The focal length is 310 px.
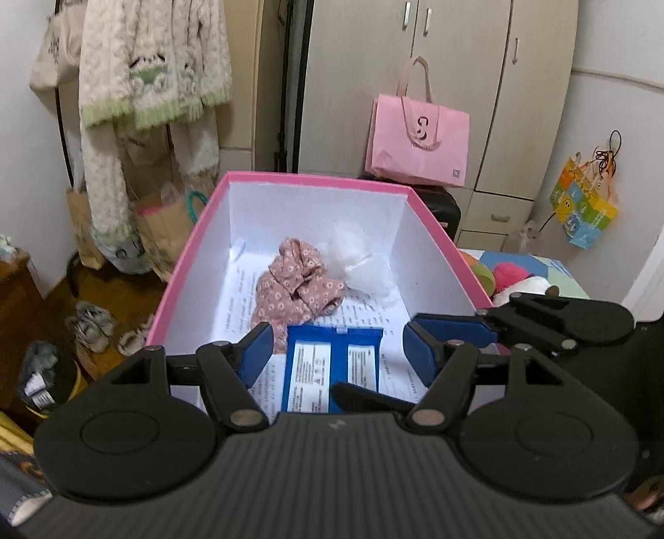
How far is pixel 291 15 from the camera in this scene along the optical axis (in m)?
0.929

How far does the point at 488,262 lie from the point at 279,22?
1.158m

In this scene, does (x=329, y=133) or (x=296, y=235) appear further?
(x=329, y=133)

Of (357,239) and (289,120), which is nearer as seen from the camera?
(357,239)

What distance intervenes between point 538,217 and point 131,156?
174.6cm

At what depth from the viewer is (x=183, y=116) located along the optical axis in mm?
774

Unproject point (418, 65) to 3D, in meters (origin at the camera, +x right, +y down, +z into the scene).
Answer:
(0.271, -0.622, 0.850)

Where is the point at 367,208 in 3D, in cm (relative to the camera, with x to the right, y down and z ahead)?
(3.6, -5.2, 34.2)

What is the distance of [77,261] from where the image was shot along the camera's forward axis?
1.034m

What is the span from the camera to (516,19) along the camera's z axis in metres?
0.717

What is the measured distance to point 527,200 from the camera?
3.804 ft

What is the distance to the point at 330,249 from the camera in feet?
1.083

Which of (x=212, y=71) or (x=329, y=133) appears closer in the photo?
(x=212, y=71)

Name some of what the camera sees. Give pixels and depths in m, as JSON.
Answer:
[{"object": "blue packet", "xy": [332, 368], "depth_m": 0.238}, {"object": "pink box", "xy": [315, 182], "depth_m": 0.322}, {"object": "crumpled pink floral cloth", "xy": [297, 287], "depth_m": 0.291}]

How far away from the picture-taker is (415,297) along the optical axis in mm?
306

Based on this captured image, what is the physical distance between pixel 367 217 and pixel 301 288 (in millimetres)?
117

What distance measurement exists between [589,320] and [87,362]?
1.245 metres

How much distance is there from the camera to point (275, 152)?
1.265 m
